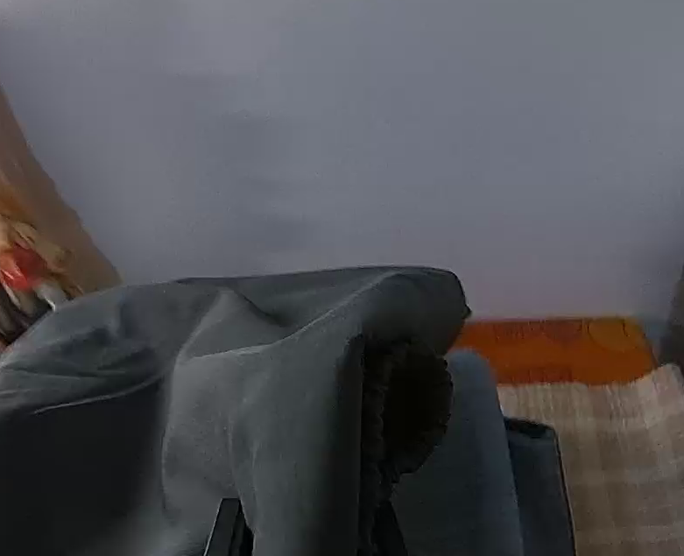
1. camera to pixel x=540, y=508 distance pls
It's roughly 0.203m from the lens.
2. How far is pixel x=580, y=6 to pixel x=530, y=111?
Roughly 0.080m.
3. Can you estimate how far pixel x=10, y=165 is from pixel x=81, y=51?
Roughly 0.091m.
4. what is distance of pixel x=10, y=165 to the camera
That's 0.316m.
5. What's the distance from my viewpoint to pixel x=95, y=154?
The camera is 0.344m from pixel x=95, y=154.
